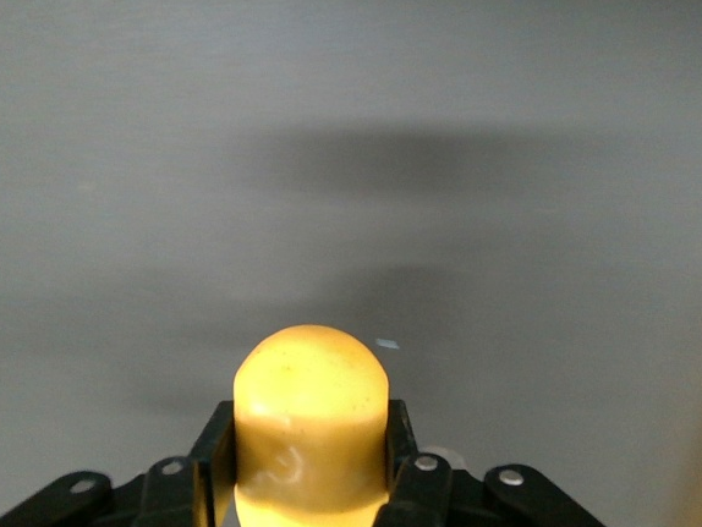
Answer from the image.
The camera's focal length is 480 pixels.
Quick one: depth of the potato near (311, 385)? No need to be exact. ~140 millimeters.
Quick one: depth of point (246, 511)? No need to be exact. ~149 millimeters.
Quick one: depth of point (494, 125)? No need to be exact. ~234 millimeters.
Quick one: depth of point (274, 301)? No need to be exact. ~259 millimeters.
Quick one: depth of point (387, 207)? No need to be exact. ~245 millimeters.
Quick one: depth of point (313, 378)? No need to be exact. ~141 millimeters.
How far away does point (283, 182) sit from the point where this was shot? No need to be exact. ~236 millimeters.
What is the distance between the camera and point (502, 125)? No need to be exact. ~234 millimeters.
